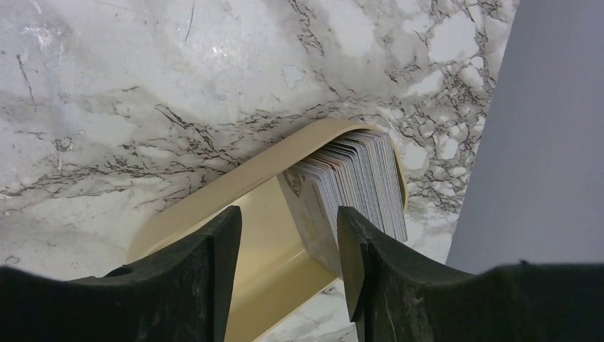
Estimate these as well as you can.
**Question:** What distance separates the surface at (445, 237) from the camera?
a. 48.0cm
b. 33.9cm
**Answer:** b. 33.9cm

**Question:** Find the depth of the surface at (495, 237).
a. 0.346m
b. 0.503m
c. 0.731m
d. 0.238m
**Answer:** a. 0.346m

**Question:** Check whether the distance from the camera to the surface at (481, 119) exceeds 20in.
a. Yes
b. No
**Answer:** b. No

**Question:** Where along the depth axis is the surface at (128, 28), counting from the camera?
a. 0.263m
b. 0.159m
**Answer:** b. 0.159m

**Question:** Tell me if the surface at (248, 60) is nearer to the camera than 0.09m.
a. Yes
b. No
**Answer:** b. No

